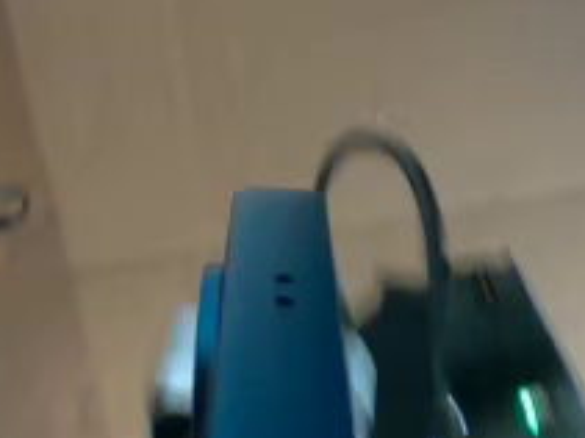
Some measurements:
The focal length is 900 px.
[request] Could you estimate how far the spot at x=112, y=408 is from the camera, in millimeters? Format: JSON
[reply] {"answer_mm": 1022}
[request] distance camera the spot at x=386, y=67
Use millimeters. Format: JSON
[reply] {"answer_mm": 906}
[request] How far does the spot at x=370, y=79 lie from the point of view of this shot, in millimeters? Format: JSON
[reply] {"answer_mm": 909}
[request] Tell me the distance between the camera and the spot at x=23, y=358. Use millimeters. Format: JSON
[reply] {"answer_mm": 796}
